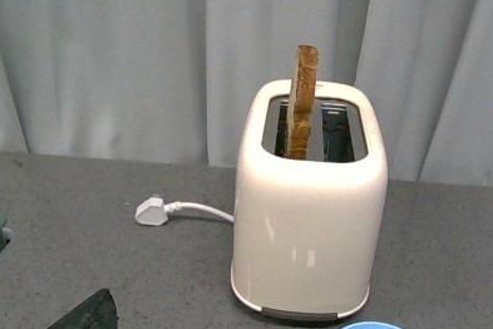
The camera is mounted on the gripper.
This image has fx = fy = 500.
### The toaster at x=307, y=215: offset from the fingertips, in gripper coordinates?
17 mm to the right / 136 mm down / 276 mm forward

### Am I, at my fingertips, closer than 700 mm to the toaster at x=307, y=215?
yes

